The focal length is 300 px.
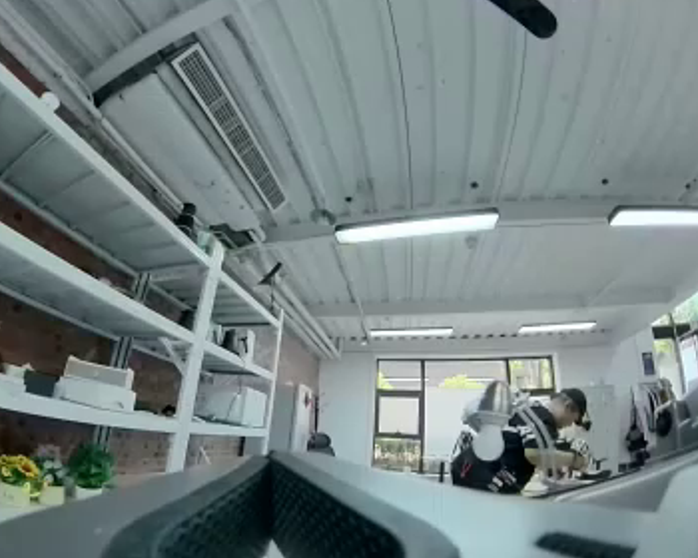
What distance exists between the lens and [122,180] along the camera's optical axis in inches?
35.26

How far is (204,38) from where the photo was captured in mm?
1305

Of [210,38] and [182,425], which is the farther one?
[210,38]

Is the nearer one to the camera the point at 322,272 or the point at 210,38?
the point at 210,38

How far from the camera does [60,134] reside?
2.049ft

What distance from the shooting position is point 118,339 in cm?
134.3

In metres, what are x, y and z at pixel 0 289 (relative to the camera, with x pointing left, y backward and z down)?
(1.396, -0.707, 0.007)

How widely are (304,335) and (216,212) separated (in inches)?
117.05

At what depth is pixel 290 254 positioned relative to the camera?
3.320 metres

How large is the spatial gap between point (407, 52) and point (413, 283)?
2.812m

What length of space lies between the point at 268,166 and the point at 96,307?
4.692 ft

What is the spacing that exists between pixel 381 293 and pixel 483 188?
6.975 feet

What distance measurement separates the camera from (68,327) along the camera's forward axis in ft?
3.556

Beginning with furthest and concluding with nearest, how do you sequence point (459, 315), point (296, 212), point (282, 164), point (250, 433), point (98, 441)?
point (459, 315)
point (296, 212)
point (282, 164)
point (250, 433)
point (98, 441)

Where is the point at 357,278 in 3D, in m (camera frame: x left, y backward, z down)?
(-0.116, -3.848, -0.013)

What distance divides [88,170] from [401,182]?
214.1 cm

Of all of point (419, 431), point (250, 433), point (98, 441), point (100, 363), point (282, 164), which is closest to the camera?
point (98, 441)

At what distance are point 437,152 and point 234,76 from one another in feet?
4.807

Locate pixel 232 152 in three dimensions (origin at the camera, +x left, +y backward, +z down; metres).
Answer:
(0.686, -1.695, -0.804)

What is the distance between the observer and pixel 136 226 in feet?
3.717

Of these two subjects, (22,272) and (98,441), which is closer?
(22,272)

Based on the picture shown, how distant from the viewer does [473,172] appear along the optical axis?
91.68 inches

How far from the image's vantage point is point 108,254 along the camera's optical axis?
51.96 inches
